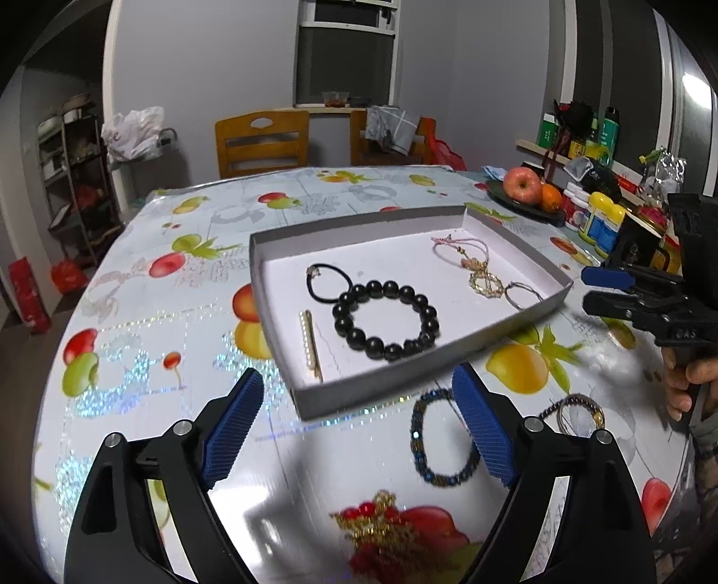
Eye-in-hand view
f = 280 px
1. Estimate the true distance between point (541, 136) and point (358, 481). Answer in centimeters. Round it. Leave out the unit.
128
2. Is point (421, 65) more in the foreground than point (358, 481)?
no
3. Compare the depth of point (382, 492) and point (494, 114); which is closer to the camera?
point (382, 492)
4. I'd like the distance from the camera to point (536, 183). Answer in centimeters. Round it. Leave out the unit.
44
